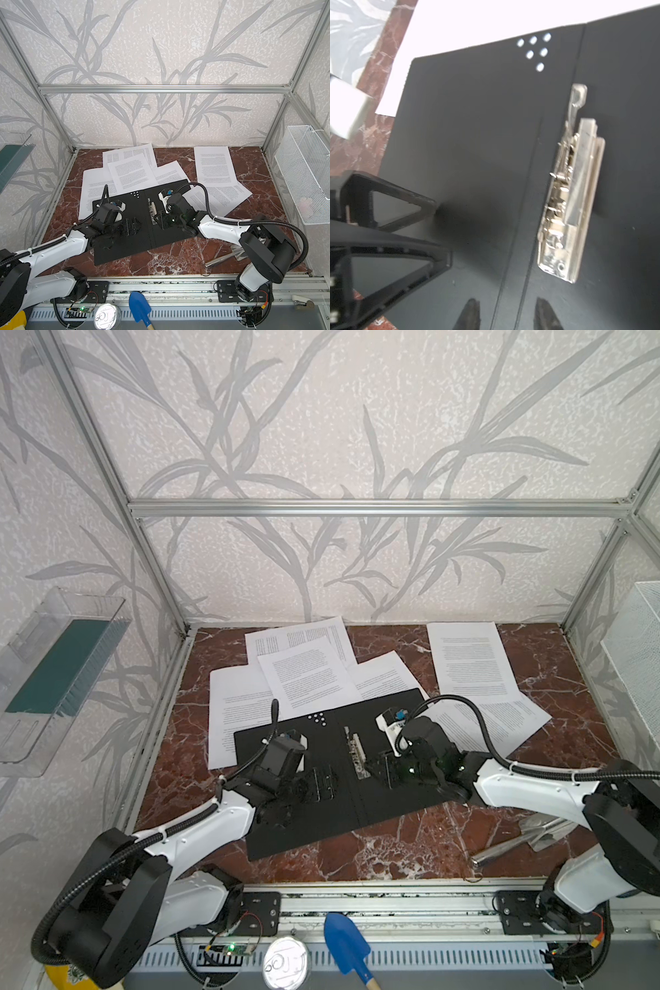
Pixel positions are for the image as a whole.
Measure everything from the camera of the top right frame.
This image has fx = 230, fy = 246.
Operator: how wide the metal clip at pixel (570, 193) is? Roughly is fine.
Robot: 34 millimetres
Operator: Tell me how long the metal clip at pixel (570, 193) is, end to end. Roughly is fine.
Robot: 110 millimetres
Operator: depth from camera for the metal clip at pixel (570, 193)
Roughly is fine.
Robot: 165 millimetres
